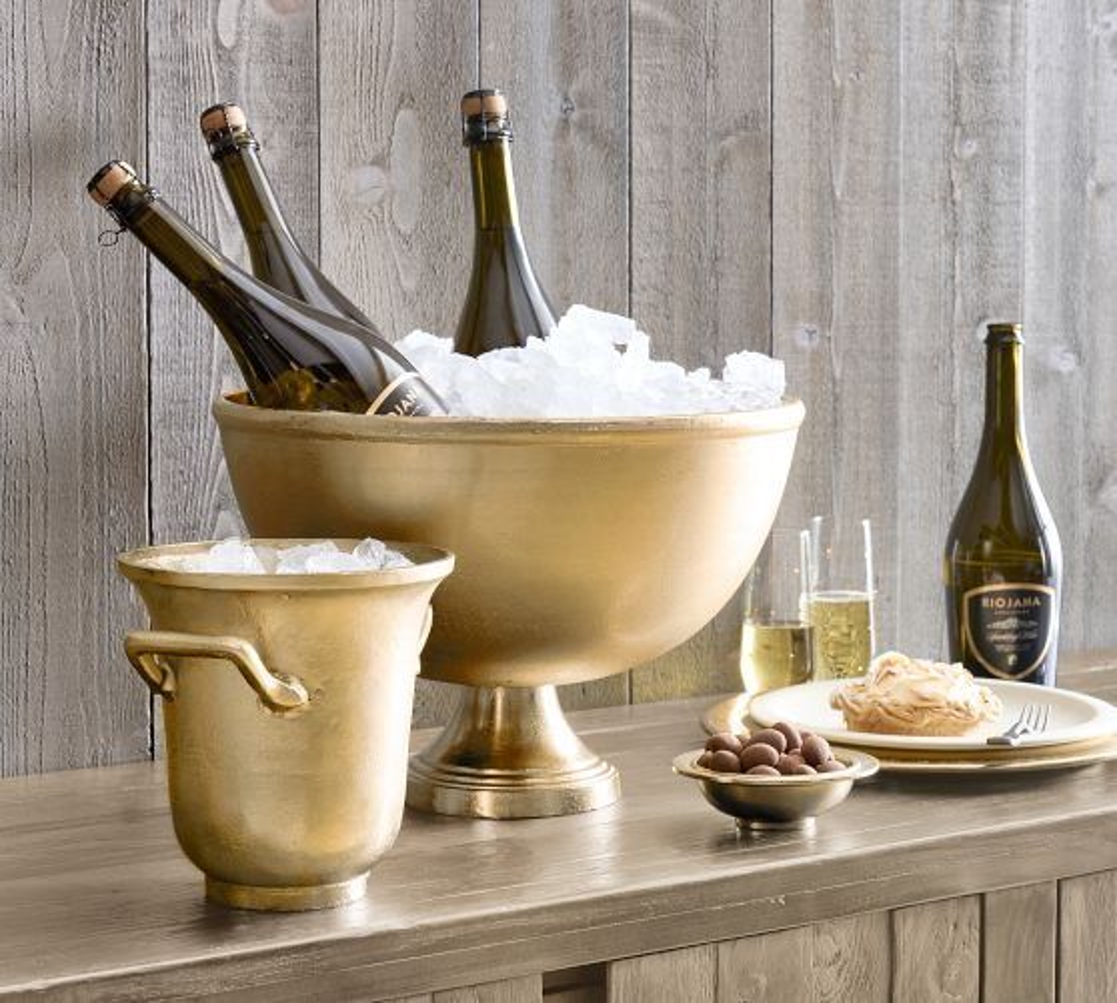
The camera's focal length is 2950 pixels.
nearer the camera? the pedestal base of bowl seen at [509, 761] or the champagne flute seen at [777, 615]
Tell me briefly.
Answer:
The pedestal base of bowl sits closer.
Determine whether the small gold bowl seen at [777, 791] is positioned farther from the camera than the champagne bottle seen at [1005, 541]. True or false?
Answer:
false
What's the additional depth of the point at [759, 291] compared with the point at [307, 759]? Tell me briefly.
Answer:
0.75 m behind.
